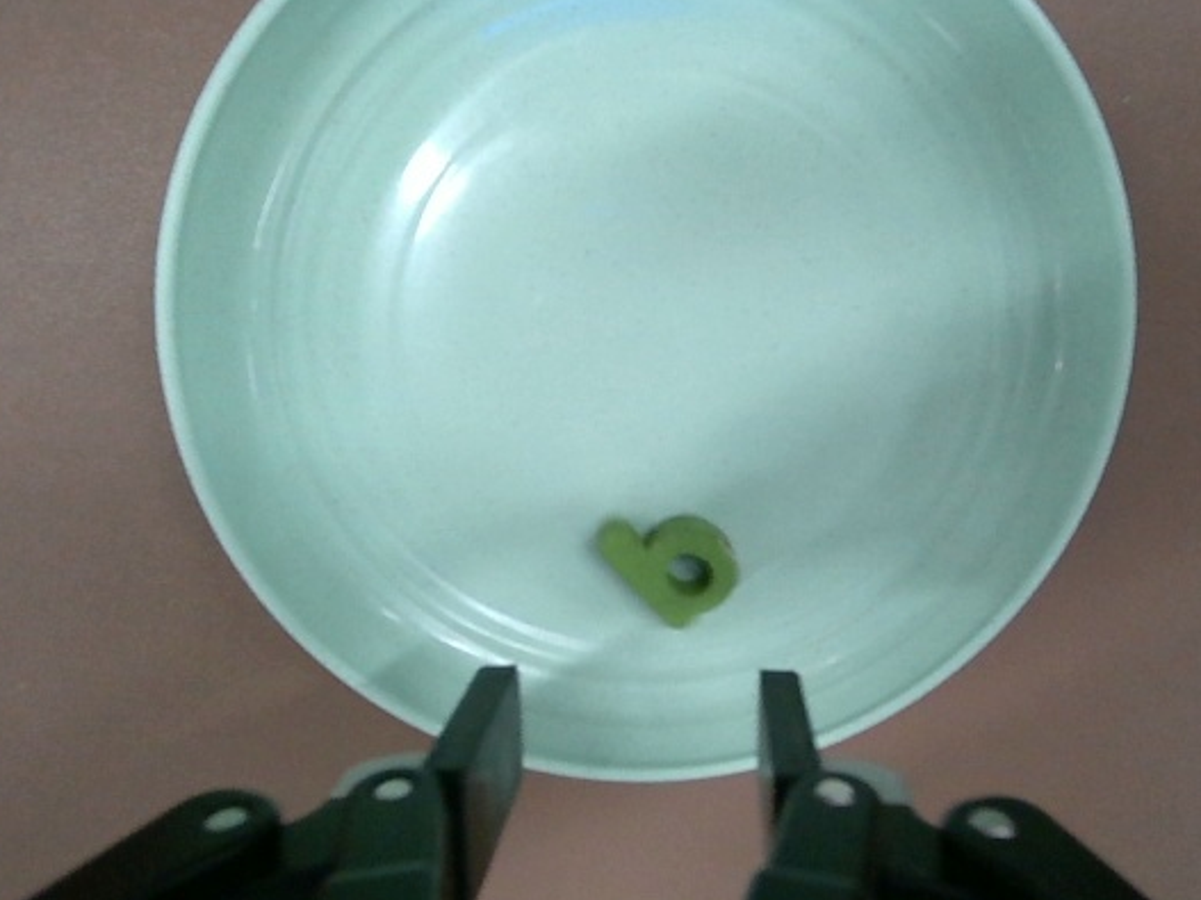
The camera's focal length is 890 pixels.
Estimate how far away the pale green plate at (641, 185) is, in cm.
17.9
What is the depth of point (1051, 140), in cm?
18.0
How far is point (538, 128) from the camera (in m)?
0.184
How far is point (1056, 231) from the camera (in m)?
0.188
